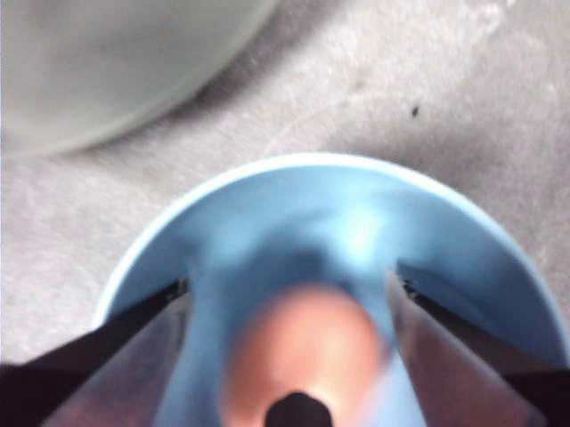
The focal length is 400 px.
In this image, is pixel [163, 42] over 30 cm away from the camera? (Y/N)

N

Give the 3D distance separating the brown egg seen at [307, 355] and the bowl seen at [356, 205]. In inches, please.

~1.9 in

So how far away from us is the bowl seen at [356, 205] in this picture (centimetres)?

The camera is 12.4 cm from the bowl seen at [356, 205].

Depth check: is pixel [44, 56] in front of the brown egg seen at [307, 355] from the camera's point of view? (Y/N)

Y

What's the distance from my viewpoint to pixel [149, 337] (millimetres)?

I'd estimate 99 mm.

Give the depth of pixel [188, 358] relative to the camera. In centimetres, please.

13.5 cm or so.

